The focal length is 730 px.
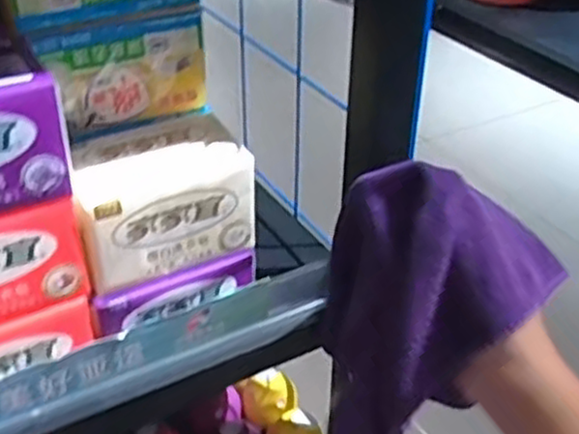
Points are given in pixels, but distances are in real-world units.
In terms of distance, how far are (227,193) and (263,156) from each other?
27.4 cm

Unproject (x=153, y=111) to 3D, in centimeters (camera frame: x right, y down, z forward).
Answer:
(-8.4, -6.5, 45.0)

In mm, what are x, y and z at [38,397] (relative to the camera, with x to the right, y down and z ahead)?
(-144, 103, 420)

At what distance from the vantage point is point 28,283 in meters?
0.387

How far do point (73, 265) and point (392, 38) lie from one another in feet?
0.719

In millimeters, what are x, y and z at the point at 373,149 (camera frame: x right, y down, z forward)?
(53, -42, 458)

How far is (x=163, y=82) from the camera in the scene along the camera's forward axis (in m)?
0.448

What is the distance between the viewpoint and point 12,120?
338 millimetres

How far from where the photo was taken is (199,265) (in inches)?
17.38

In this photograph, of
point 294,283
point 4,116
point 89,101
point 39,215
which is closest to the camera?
point 4,116

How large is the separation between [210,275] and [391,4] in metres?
0.192

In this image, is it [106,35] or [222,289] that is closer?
[106,35]

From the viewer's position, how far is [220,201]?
424mm

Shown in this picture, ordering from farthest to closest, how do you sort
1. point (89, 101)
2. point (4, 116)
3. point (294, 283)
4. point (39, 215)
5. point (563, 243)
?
point (563, 243), point (294, 283), point (89, 101), point (39, 215), point (4, 116)

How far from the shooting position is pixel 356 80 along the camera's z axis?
44.2cm

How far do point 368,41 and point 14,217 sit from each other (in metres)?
0.218

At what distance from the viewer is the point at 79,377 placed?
0.430 metres

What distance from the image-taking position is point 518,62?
2300 mm

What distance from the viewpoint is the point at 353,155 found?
1.532 feet

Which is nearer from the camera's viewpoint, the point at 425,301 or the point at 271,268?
the point at 425,301

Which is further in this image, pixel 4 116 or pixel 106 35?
pixel 106 35

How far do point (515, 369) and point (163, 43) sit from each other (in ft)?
0.866
